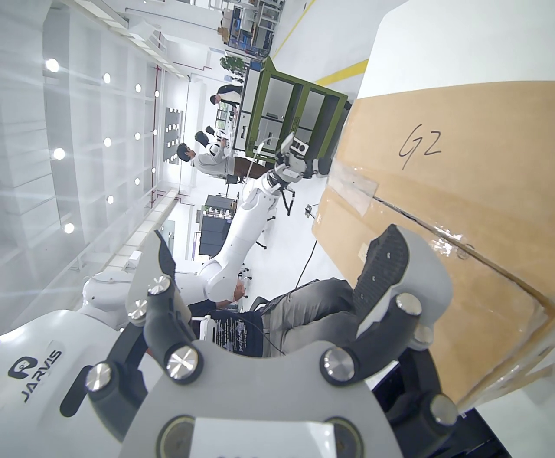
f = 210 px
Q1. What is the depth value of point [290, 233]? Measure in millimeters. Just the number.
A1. 2596

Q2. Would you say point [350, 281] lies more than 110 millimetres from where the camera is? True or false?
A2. True.

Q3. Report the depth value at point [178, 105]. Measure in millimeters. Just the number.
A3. 5932

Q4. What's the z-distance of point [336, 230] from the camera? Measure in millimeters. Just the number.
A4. 328

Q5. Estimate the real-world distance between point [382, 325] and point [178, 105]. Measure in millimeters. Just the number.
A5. 7320

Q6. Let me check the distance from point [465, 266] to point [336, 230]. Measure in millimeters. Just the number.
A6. 188

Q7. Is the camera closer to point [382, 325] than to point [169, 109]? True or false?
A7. True.

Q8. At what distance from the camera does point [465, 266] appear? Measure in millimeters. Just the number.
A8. 146

